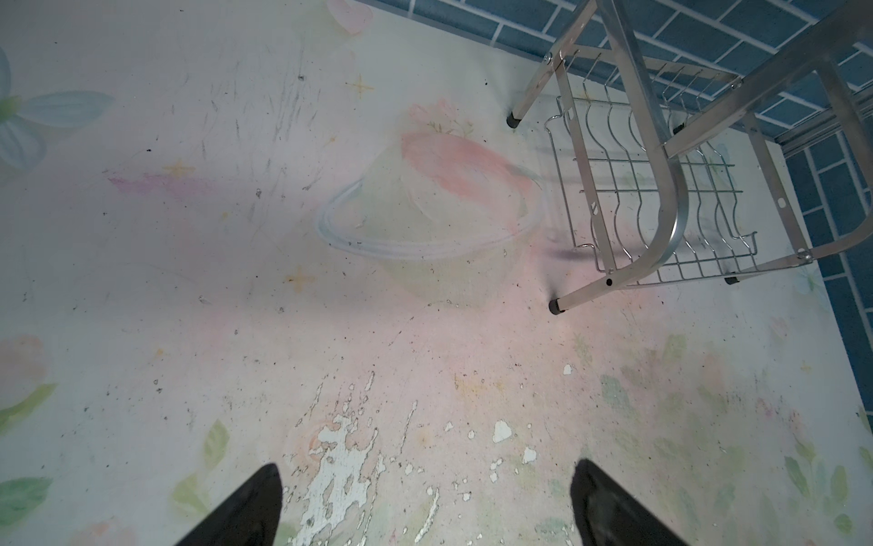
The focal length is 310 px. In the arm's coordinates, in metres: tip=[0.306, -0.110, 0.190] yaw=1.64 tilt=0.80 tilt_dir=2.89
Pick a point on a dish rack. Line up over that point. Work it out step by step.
Dish rack: pixel (673, 208)
Going straight down, the gripper lands at: (362, 416)
Gap right in the image ≈ 0.192 m
Gap up in the image ≈ 0.134 m
Image right, in the arm's axes = (cos(yaw), sin(yaw)) = (cos(1.64), sin(1.64)) = (-0.069, 0.998)
Image up, in the arm's axes = (-sin(yaw), cos(yaw)) = (-0.998, -0.069)
Move = gap right * image right + gap up * image up = 0.192 * (-0.069, 0.998) + 0.134 * (-0.998, -0.069) = (-0.147, 0.182) m
Target = tip + move = (0.306, -0.110) + (-0.147, 0.182) = (0.159, 0.072) m
Distance to move = sqrt((-0.147)^2 + 0.182^2) = 0.234 m
Lined up to begin with (within 0.02 m)? 0.234 >= 0.02, so no
